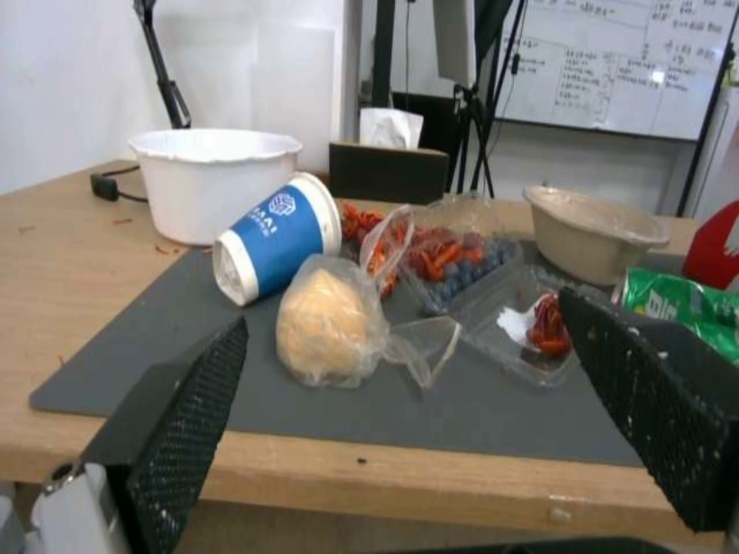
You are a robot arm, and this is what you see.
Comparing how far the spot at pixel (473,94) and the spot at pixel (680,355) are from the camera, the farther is the spot at pixel (473,94).
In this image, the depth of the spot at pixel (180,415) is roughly seventy-nine millimetres.
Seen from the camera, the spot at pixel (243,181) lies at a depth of four hundred sixty-three millimetres.
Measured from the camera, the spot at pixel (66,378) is two hundred seventy-six millimetres away.
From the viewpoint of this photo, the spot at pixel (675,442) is seventy-five millimetres away.
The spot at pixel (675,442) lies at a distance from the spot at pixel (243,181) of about four hundred fifty-nine millimetres.
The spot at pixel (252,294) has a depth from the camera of three hundred sixty-eight millimetres.
